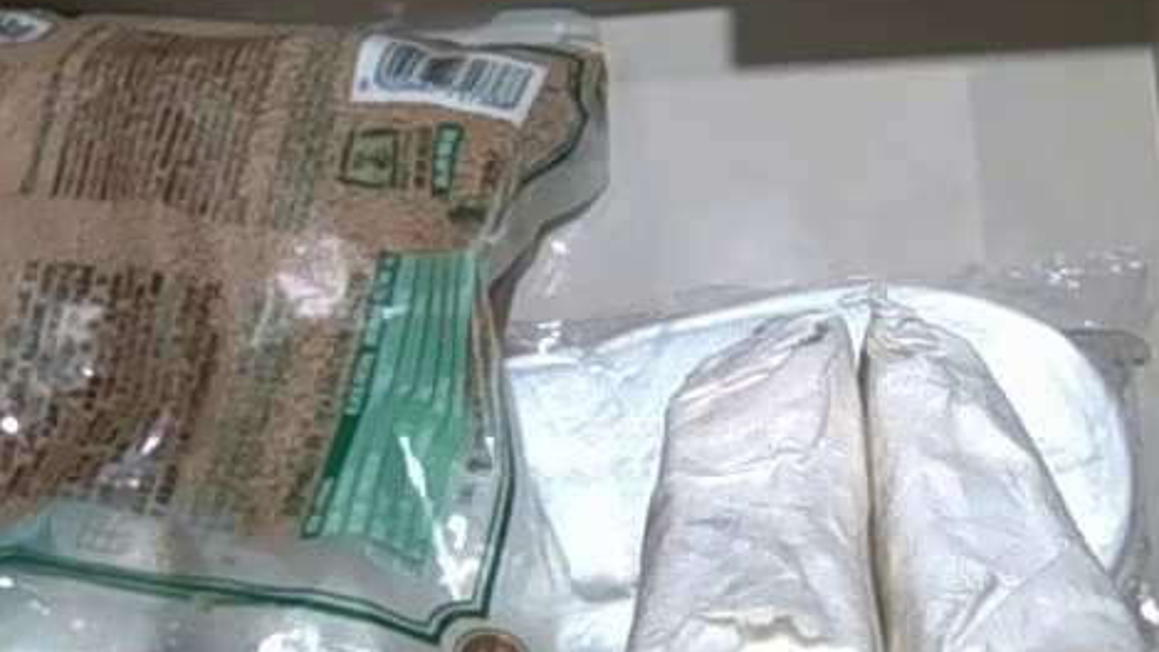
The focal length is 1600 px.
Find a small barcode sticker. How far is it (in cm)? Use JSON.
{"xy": [406, 77], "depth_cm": 47.1}
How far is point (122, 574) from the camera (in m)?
0.421
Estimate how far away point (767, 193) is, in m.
0.505
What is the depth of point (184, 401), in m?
0.439
